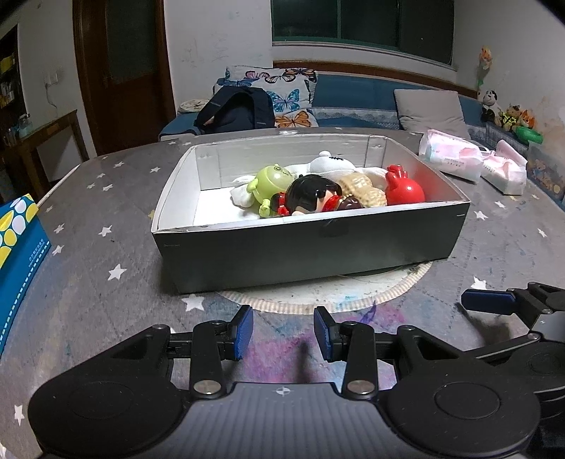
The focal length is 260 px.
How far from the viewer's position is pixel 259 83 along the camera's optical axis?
141.1 centimetres

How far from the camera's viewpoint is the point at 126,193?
377 millimetres

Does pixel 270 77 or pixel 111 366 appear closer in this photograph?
pixel 111 366

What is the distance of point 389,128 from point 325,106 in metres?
0.508

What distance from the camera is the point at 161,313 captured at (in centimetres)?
20.9

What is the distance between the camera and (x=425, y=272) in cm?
23.7

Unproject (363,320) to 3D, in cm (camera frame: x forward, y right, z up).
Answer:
(20.1, 6.4, -5.8)

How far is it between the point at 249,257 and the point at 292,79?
1.638 m

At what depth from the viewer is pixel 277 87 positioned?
1.420 m

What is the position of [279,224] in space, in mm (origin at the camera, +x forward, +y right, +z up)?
(182, -3, 17)

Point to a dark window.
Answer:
(360, 25)

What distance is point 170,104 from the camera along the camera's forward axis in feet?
5.657

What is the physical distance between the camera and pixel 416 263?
0.246 m

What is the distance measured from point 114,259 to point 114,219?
3.81 inches

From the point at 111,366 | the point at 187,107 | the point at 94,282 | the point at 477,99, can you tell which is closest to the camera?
the point at 111,366

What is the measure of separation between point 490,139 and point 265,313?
2.497 m

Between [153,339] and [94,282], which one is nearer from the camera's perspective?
[153,339]

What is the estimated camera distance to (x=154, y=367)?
0.212 ft

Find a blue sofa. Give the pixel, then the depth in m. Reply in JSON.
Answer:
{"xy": [357, 102], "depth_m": 1.697}

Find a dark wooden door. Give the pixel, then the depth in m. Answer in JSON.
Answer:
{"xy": [123, 71], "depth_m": 1.620}
